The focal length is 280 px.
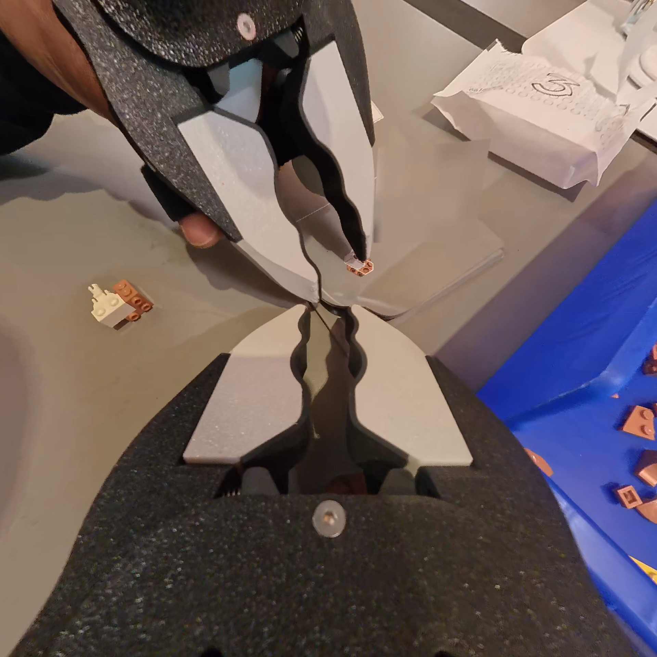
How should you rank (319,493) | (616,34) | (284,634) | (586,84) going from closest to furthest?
(284,634), (319,493), (586,84), (616,34)

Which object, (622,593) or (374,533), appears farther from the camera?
(622,593)

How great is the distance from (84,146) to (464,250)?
0.947 ft

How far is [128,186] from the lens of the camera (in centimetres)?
19.7

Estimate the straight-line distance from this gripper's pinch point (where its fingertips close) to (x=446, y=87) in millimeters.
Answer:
216

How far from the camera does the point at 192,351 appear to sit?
159mm

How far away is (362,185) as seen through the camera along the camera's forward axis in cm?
13.5

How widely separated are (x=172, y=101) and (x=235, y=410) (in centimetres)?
9.7

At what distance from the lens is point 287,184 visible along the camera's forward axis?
196 mm

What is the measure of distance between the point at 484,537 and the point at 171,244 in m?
0.208

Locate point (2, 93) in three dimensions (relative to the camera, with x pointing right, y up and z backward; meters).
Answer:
(-0.158, 0.113, -0.133)

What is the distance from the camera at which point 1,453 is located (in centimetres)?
13.9

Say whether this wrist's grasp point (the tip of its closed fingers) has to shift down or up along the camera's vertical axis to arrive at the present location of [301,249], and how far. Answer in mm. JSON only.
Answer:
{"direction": "up", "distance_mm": 27}

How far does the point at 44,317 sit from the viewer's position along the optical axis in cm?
16.3

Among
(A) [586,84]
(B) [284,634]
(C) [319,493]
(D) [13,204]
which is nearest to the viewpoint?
(B) [284,634]

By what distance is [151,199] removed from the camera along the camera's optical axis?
0.193 meters

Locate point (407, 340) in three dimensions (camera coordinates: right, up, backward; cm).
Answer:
(2.9, -0.4, -10.2)

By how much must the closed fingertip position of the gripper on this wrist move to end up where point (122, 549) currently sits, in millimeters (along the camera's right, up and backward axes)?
(-36, -48, 95)

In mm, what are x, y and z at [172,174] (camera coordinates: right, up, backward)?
(-52, 52, -93)

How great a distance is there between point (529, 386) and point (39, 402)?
0.227 m

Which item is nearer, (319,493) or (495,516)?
(495,516)

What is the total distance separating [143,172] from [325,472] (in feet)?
0.517

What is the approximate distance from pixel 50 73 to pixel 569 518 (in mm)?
244

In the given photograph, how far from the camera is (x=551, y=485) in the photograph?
9.4 cm

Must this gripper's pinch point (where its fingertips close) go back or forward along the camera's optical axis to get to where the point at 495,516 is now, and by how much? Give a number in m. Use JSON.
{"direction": "back", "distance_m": 0.090}

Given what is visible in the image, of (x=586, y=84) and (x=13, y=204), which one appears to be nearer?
(x=13, y=204)
